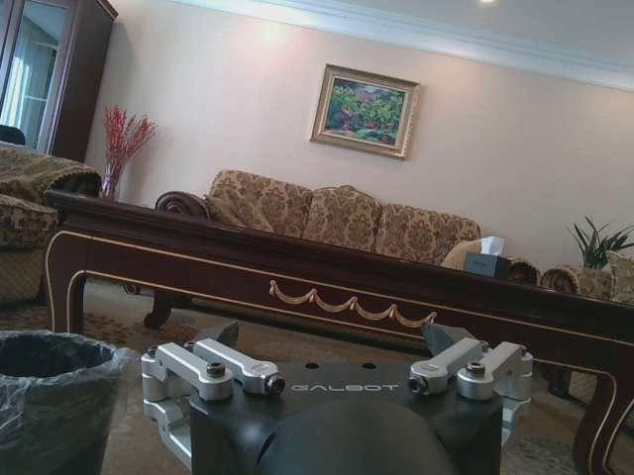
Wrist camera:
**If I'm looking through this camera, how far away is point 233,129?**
3166mm

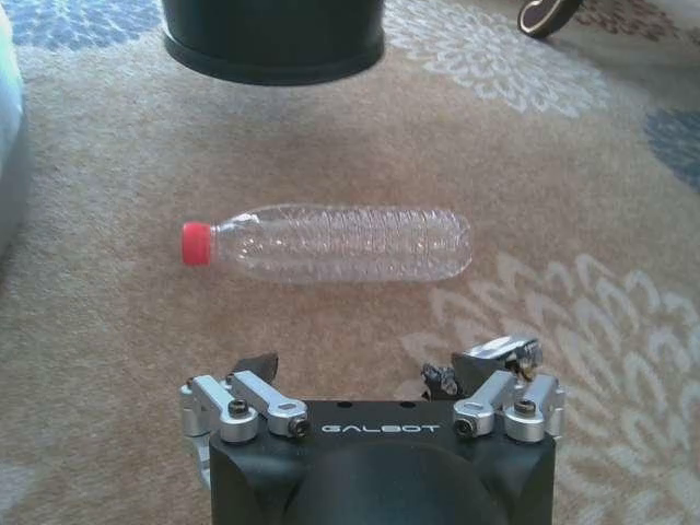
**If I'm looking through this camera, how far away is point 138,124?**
445mm

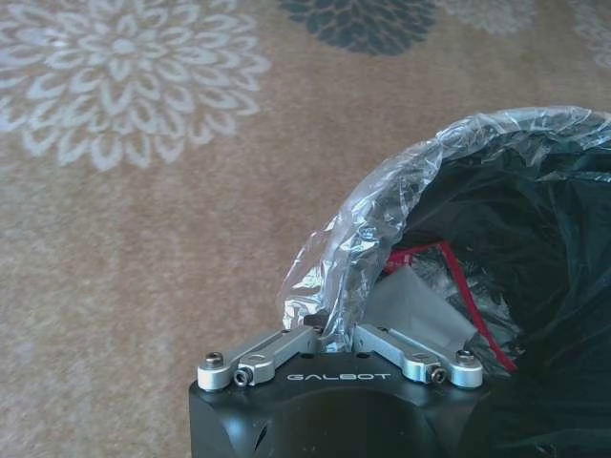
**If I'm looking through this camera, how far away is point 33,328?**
415mm

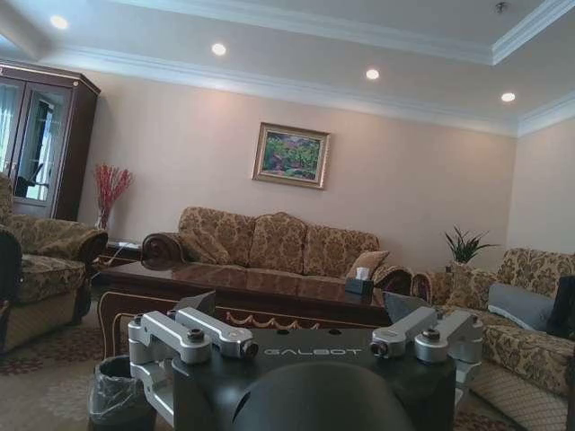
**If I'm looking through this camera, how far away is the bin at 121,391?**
1095mm

